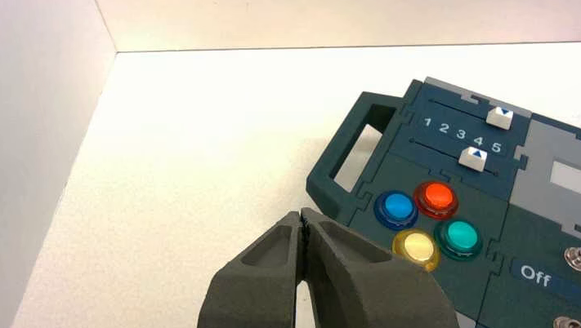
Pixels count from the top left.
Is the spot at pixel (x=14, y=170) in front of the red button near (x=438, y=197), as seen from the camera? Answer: no
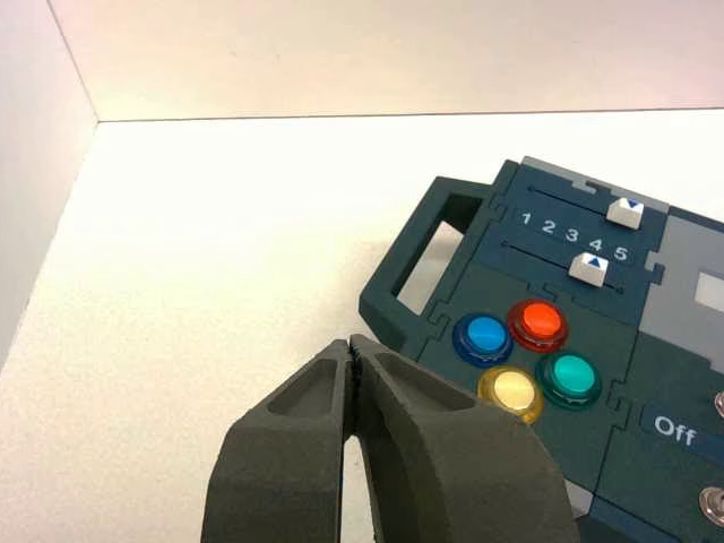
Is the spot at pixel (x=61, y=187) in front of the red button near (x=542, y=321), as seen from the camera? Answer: no
